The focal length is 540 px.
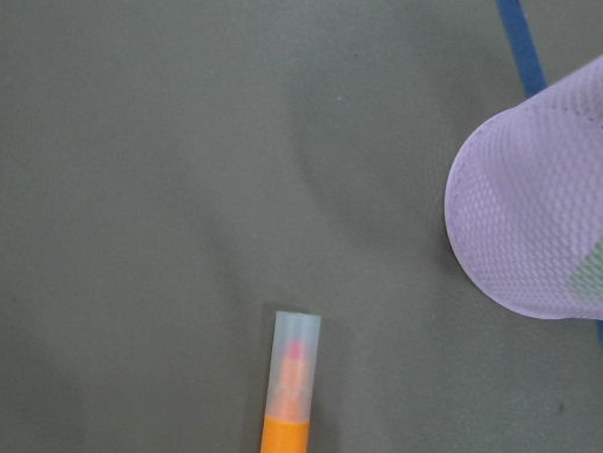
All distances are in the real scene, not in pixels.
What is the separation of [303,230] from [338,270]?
0.77 inches

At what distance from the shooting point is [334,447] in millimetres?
194

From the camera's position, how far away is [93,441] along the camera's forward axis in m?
0.182

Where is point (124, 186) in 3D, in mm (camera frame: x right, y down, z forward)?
(-63, -14, 192)

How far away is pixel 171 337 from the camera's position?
0.189 metres

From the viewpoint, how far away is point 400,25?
0.702ft

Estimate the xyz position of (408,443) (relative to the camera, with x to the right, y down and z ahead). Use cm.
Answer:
(3.9, 7.9, 19.8)

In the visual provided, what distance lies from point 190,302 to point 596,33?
0.636 feet

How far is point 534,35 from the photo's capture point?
222mm

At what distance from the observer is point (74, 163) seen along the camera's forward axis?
7.52 inches

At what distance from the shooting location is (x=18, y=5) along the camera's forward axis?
19.4 cm

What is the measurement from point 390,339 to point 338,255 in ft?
0.120

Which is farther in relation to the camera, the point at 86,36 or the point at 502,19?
the point at 502,19

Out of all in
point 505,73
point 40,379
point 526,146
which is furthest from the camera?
point 505,73

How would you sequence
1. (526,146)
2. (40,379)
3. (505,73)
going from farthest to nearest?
(505,73)
(40,379)
(526,146)

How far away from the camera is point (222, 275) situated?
0.194 metres

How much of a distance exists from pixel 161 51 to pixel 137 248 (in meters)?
0.072

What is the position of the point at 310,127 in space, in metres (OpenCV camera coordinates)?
(0.003, -0.037, 0.204)

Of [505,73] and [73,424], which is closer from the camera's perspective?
[73,424]

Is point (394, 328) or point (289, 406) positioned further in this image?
point (394, 328)

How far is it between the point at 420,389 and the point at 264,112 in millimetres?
118

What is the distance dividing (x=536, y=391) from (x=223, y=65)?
170 mm

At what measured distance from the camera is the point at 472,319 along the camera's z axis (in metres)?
0.206
